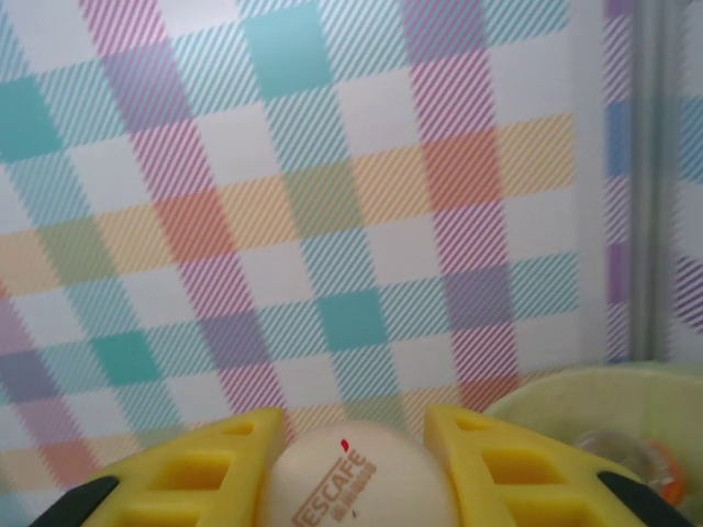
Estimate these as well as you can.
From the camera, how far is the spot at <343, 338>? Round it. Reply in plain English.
About 62 centimeters from the camera.
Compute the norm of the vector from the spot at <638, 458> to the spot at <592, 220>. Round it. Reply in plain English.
Approximately 28 centimeters.
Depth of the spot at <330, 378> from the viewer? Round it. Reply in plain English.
Approximately 64 centimeters.
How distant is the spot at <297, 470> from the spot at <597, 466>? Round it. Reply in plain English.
About 5 centimeters, straight-line.
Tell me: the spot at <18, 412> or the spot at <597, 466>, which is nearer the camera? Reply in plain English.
Going with the spot at <597, 466>.
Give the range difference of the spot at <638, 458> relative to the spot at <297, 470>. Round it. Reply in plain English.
by 32 centimeters
